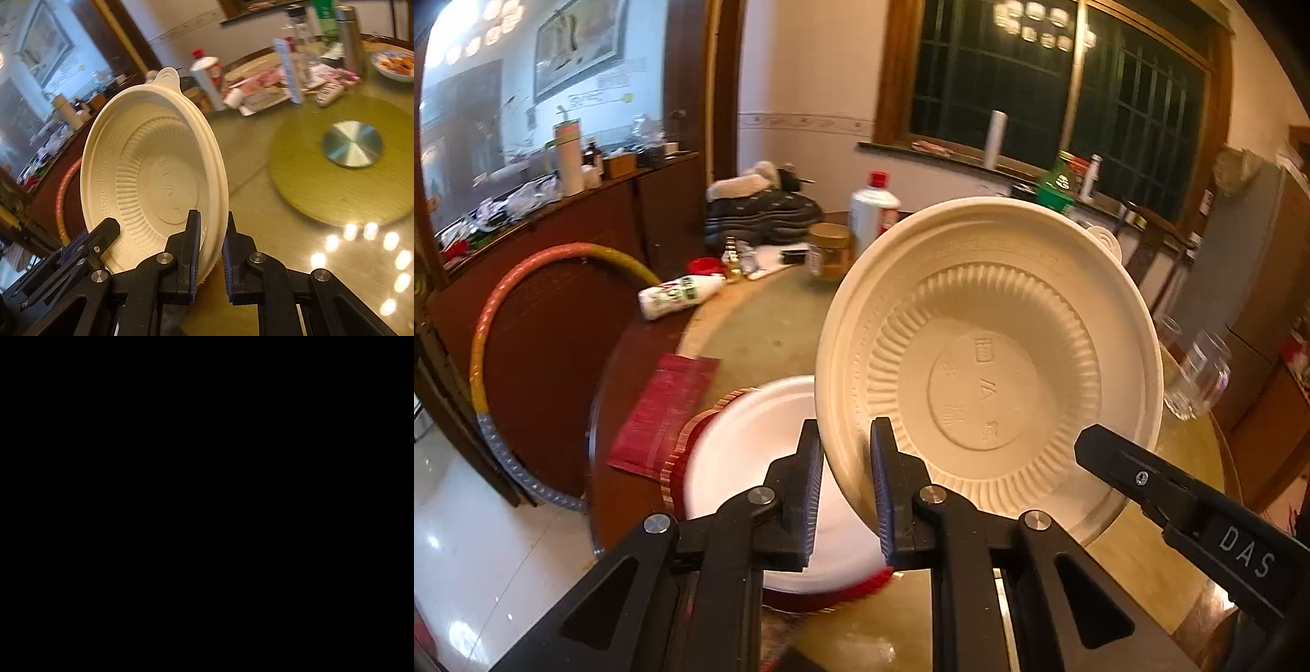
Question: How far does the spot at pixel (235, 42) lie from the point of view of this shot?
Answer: 1.537 m

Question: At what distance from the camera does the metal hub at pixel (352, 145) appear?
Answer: 0.318 m

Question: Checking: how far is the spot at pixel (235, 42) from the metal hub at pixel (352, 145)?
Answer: 1.579 m

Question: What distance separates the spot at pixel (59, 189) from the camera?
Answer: 1.012 m

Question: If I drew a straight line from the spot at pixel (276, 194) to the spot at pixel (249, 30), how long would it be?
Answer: 1.563 m

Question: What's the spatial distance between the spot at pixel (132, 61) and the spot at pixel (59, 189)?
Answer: 1.133 m

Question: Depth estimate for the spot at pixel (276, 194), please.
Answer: 0.364 m

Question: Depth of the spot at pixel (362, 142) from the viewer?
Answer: 0.308 m

